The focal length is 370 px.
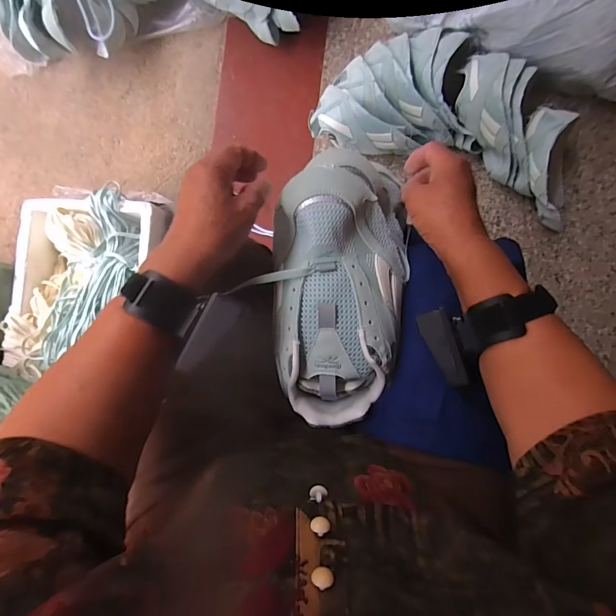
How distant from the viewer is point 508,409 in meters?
0.281

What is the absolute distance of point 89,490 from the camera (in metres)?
0.243

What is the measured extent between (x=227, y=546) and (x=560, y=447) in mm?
213

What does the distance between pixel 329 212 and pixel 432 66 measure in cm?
52.0

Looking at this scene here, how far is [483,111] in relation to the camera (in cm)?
69.1

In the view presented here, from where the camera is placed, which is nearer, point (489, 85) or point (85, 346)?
point (85, 346)

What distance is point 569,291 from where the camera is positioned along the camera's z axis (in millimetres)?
795

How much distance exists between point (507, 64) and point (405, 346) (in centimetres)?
61.9

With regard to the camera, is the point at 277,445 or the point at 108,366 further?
the point at 277,445

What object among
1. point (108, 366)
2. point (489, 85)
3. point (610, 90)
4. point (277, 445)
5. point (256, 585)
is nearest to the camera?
point (256, 585)

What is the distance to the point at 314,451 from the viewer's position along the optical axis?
333mm

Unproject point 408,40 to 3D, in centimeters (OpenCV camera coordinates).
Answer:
(18.4, -49.2, 68.9)

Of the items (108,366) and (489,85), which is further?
(489,85)

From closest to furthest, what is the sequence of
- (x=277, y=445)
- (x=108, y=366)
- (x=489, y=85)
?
(x=108, y=366) < (x=277, y=445) < (x=489, y=85)

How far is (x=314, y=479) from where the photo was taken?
0.303 m

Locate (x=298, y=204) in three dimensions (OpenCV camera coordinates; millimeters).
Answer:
(-9, -96, 346)

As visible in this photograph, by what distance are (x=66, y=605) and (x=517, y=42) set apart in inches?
37.88

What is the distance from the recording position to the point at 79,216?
2.192 feet

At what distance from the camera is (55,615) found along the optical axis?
0.476ft

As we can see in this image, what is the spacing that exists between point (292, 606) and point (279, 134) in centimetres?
82.4

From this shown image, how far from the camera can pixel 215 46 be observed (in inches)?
33.03

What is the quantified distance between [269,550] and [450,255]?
0.252 m

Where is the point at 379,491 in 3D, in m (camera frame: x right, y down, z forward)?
(0.057, 0.148, 0.301)
